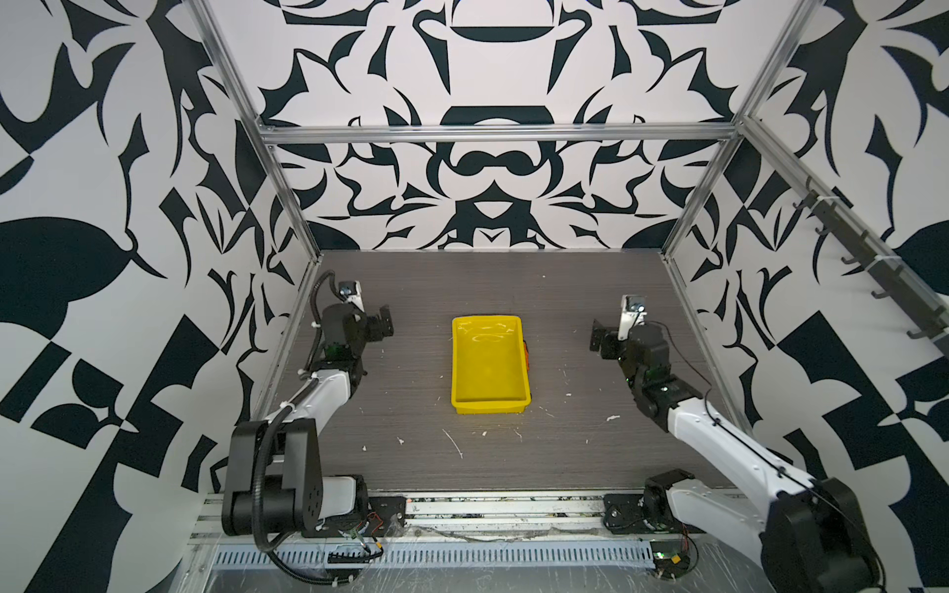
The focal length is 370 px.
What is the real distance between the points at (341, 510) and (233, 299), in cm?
55.7
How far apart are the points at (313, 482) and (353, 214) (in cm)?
86.1
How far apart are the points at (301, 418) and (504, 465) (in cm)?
50.0
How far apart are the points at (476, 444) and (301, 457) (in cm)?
49.2
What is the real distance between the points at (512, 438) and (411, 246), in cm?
70.9
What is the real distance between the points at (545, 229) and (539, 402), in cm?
56.8
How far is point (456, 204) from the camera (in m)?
1.15
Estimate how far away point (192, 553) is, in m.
0.72
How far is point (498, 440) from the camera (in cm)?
85.9
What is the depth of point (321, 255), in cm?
126.1
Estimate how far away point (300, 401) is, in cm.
51.6
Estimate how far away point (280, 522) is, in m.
0.42
